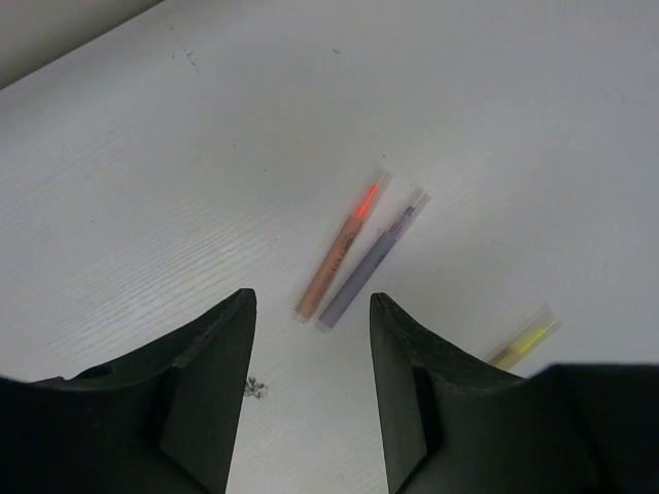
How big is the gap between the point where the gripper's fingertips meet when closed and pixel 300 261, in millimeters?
130

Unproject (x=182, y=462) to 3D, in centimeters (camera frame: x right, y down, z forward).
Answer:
(-2.7, 4.0, 7.7)

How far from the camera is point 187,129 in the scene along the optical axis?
0.28 metres

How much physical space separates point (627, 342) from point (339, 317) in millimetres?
215

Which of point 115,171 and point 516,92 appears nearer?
point 115,171

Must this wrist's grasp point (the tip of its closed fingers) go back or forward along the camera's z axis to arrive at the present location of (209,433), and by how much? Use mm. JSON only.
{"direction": "back", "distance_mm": 56}

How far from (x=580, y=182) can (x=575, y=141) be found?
0.03m

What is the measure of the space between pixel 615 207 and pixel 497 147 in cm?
10.0

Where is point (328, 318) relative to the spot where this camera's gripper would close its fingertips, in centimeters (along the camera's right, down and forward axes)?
(0.8, 2.8, 12.9)

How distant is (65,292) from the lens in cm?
26.6

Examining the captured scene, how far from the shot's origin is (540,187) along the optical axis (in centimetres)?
29.2

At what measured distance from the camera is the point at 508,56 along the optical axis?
29.3 centimetres

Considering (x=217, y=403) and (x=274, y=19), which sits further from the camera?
(x=274, y=19)

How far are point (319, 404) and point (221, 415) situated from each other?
185 mm

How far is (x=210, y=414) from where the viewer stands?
0.09 m

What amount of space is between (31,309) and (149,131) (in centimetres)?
14.3

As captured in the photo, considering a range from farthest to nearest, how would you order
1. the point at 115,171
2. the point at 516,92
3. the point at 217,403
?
the point at 516,92 → the point at 115,171 → the point at 217,403

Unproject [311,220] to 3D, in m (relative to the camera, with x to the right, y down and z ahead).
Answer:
(-0.010, -0.023, 0.279)

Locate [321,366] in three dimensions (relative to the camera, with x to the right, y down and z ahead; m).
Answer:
(-0.002, 0.078, 0.277)

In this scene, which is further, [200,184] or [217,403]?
[200,184]

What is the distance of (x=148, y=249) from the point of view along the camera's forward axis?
0.889 ft

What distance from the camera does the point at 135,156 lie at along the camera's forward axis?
27.2 centimetres

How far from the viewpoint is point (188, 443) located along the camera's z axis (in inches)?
3.13

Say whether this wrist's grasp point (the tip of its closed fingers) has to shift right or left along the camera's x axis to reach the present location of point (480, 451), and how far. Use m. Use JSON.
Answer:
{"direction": "right", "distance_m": 0.026}

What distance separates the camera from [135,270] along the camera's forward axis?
27.0cm

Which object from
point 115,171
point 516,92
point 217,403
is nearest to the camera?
point 217,403

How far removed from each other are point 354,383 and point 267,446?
0.240 ft
